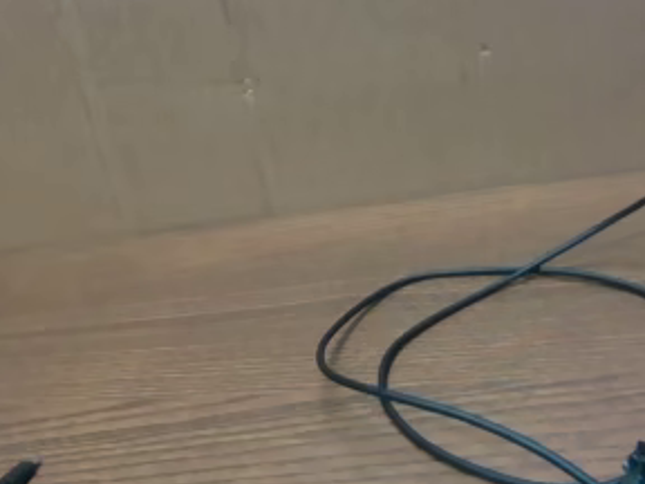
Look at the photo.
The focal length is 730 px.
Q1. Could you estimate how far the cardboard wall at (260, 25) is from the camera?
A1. 59.0 centimetres

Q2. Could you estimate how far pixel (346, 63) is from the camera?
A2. 59.4 centimetres

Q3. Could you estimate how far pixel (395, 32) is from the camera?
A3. 57.9 centimetres

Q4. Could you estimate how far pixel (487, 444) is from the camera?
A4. 35.7 centimetres

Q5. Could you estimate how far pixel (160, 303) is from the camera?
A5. 54.7 centimetres

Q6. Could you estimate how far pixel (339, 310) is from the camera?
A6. 49.3 centimetres

